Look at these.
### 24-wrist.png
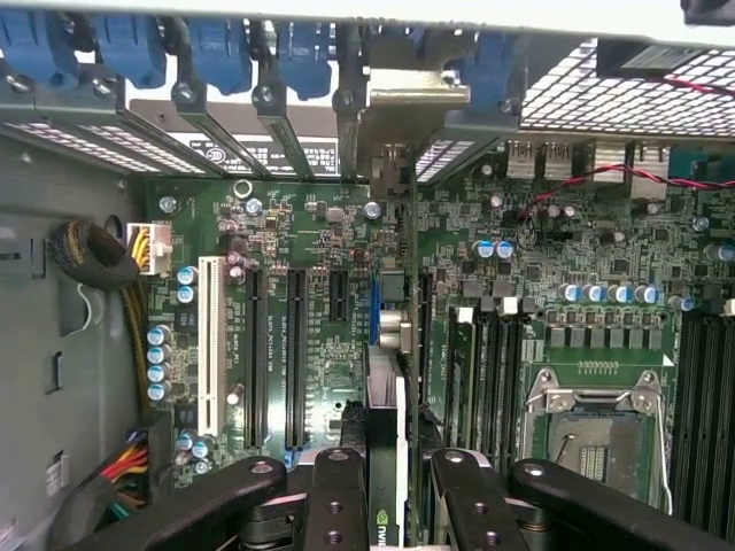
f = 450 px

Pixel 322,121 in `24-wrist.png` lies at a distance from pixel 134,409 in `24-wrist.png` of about 182 mm.
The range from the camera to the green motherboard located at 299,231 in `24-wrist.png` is 225 mm.
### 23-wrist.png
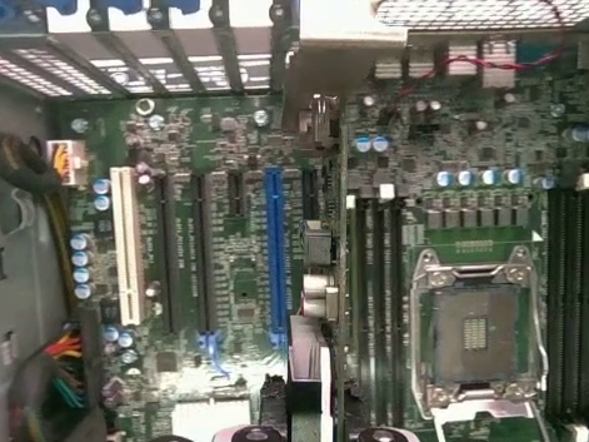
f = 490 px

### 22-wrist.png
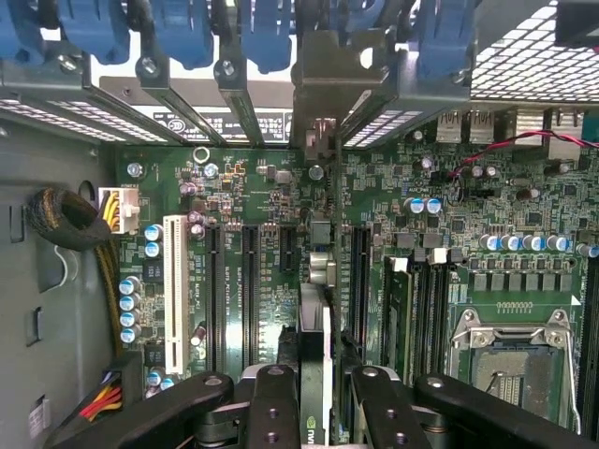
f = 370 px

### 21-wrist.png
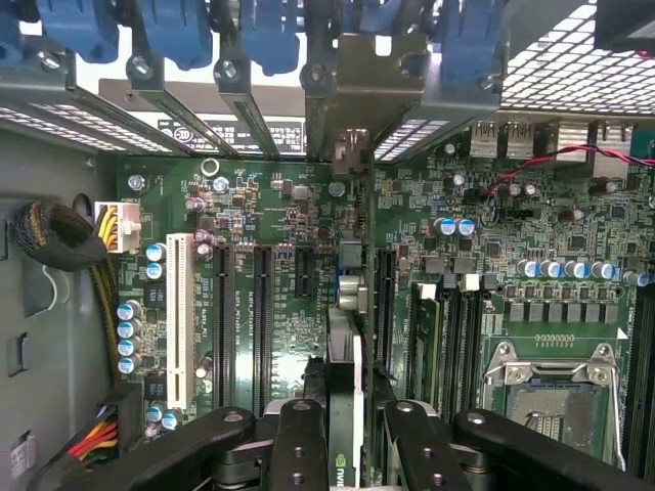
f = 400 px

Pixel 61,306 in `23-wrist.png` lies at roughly 273 mm from the camera.
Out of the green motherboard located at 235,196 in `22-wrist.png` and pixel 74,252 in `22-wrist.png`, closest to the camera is pixel 74,252 in `22-wrist.png`.
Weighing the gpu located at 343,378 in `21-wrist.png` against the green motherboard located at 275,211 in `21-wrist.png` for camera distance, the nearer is the gpu.
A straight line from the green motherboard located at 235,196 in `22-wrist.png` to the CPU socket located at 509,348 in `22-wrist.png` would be 186 mm long.
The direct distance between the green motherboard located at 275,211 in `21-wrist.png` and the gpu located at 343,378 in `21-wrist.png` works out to 101 mm.
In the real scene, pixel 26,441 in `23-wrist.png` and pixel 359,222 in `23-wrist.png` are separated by 197 mm, point to point.
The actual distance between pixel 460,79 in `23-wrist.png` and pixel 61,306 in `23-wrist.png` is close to 253 mm.
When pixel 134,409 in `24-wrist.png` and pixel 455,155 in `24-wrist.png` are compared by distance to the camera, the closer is pixel 455,155 in `24-wrist.png`.
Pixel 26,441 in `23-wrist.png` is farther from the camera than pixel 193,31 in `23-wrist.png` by 35 mm.
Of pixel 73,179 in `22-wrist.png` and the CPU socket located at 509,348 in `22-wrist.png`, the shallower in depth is pixel 73,179 in `22-wrist.png`.
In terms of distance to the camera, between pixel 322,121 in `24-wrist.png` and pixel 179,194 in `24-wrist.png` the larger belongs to pixel 179,194 in `24-wrist.png`.
